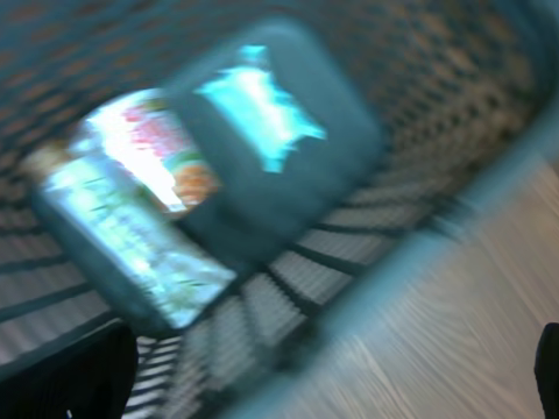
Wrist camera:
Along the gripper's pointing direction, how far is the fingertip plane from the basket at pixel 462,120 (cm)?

around 23.7 centimeters

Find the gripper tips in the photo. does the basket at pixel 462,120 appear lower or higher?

higher

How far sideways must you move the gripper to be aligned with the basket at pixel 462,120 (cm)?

right by 10.7 centimeters

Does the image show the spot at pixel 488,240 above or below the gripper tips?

above

